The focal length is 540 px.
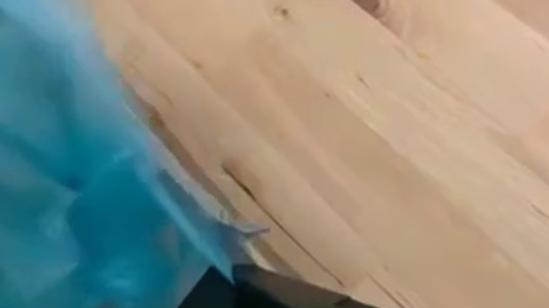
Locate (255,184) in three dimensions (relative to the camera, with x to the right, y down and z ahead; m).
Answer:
(-0.012, 0.017, 0.301)

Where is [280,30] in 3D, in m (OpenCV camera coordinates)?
(0.002, -0.069, 0.319)

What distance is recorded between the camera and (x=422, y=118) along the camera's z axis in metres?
0.296

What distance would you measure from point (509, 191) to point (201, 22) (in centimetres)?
18.9

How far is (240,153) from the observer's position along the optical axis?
1.006ft

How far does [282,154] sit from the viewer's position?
30.3 centimetres

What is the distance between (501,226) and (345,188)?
0.074 metres

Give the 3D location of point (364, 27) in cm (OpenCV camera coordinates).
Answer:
(4.6, -6.8, 31.2)

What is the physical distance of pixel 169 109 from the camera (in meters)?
0.319

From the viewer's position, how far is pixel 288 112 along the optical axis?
30.7 cm

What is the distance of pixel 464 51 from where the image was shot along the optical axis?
30.0cm

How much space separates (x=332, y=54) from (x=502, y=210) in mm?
117

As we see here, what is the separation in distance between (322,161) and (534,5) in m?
0.128

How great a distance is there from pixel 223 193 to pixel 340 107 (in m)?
0.078

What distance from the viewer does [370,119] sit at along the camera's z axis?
0.300 meters

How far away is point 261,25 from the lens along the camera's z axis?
0.321 m

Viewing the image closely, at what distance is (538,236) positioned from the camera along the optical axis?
0.276 meters

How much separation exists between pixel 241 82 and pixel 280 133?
38 millimetres
